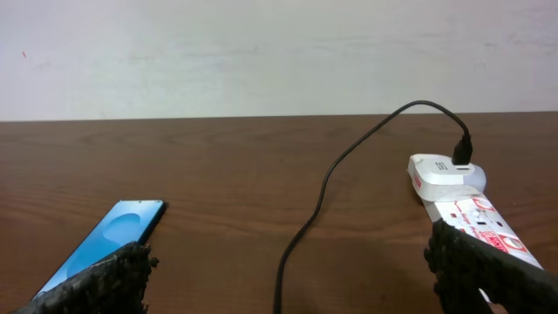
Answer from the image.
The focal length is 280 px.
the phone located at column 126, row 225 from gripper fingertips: 31 centimeters
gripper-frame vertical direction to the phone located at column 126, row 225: down
